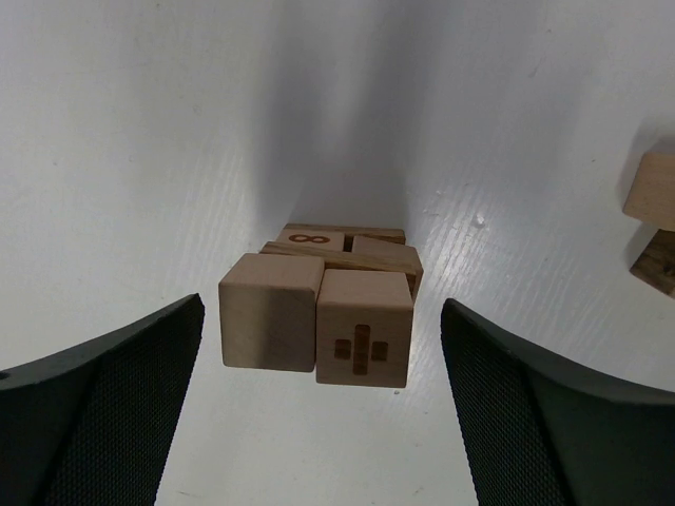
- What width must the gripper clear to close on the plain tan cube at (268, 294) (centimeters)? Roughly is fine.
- Close to 3 centimeters.
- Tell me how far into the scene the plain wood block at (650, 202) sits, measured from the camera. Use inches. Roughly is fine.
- Looks like 7 inches.
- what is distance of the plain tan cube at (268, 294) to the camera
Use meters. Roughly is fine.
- Close to 0.13 meters.
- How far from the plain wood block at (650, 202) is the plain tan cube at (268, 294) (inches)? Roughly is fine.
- 7 inches
